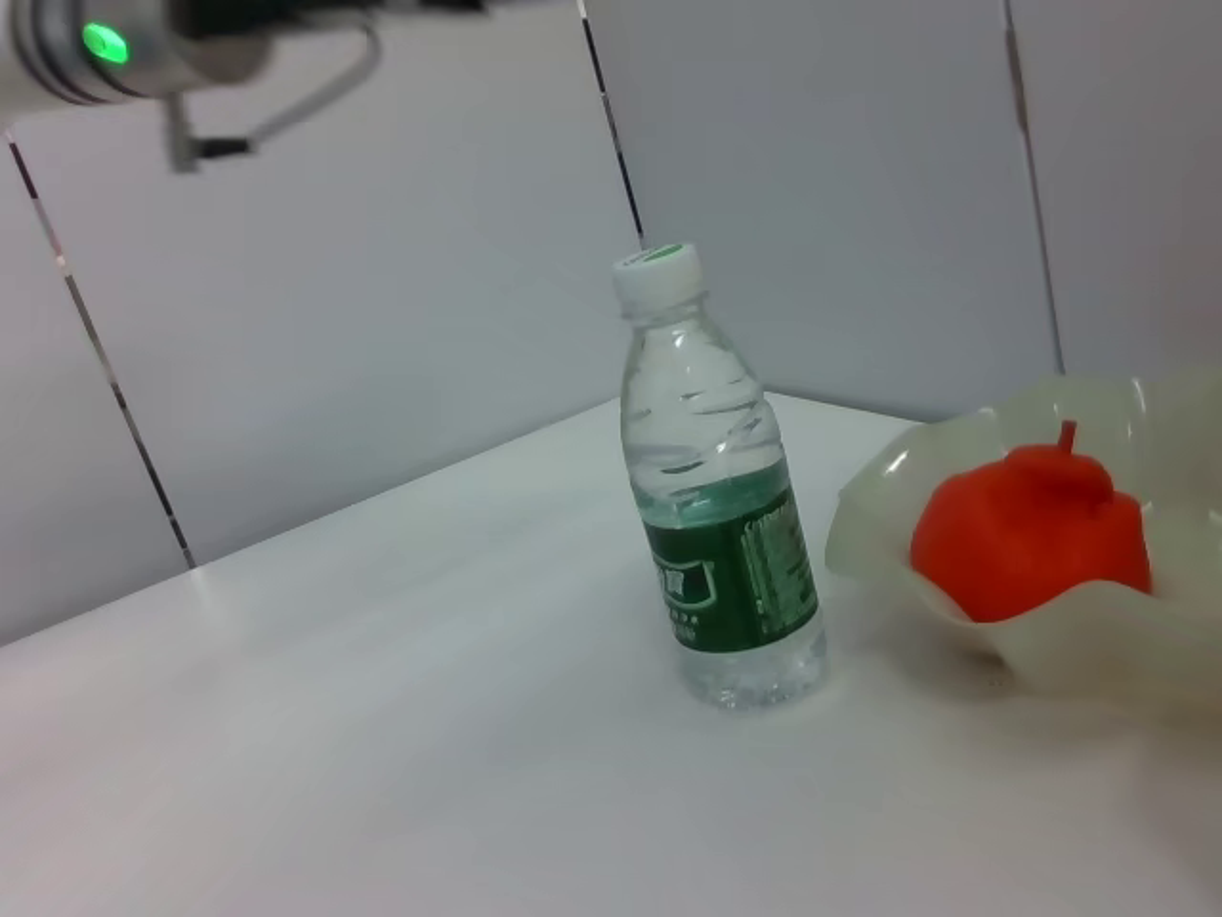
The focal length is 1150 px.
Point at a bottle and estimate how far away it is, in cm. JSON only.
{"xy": [697, 421], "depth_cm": 41.2}
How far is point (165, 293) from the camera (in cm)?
78.6
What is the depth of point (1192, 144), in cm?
48.3
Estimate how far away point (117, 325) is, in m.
0.779
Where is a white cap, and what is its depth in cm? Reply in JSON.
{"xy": [659, 277], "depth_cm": 40.4}
